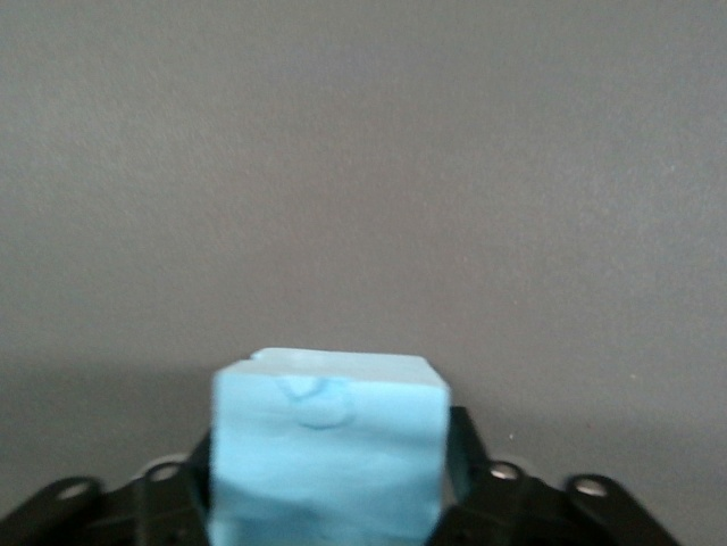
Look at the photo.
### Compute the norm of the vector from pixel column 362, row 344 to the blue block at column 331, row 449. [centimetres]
5.5 centimetres

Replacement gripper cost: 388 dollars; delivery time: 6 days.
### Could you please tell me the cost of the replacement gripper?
388 dollars

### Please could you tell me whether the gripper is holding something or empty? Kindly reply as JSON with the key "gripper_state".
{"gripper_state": "holding something"}

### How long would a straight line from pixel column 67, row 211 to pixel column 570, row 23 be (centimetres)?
21.5 centimetres

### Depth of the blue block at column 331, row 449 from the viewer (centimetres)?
12.0 centimetres

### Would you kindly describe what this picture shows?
A black robotic gripper holds a light blue block in front of a plain grey surface.

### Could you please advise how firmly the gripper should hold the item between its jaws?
Gently but securely, without crushing it.

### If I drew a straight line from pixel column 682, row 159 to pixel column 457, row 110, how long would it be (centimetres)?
9.3 centimetres

